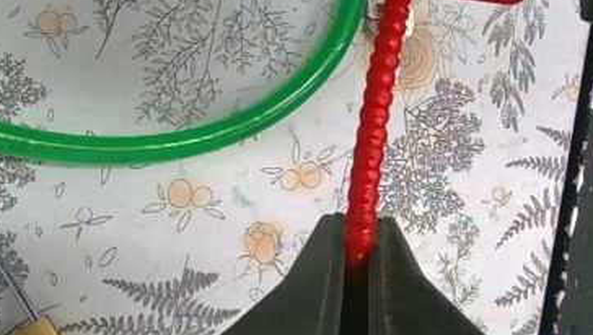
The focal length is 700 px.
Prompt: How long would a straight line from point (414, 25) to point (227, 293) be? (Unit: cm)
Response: Looks like 16 cm.

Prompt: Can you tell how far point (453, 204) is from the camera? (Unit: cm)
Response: About 36 cm.

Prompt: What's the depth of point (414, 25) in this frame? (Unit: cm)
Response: Depth: 35 cm.

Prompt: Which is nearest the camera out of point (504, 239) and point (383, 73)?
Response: I'd say point (383, 73).

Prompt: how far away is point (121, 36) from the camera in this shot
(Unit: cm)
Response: Depth: 32 cm.

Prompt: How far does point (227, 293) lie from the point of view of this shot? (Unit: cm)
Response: About 33 cm from the camera.

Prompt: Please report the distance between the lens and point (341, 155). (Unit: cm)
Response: Point (341, 155) sits about 34 cm away.

